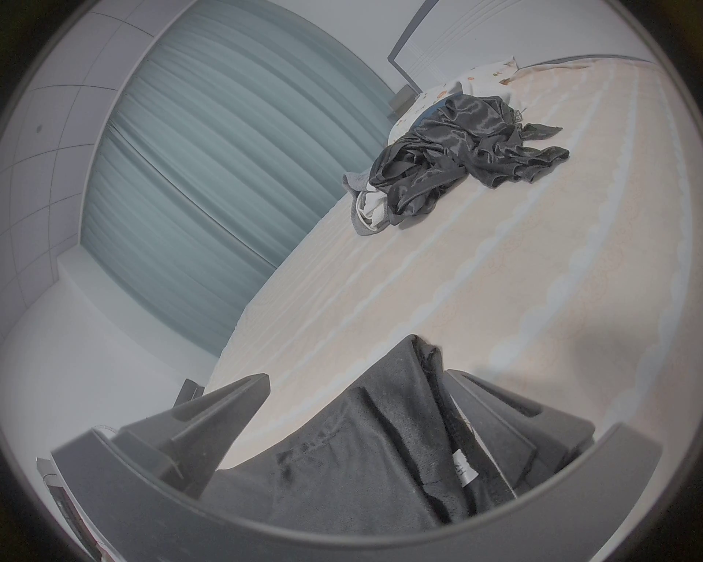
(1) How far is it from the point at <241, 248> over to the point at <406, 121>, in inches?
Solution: 60.9
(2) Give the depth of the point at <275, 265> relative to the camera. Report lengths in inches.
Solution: 64.4
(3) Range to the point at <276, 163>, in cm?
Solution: 124.9
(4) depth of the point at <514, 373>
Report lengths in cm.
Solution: 8.5
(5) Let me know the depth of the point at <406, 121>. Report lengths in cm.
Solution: 67.1
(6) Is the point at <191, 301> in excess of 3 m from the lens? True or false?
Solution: false
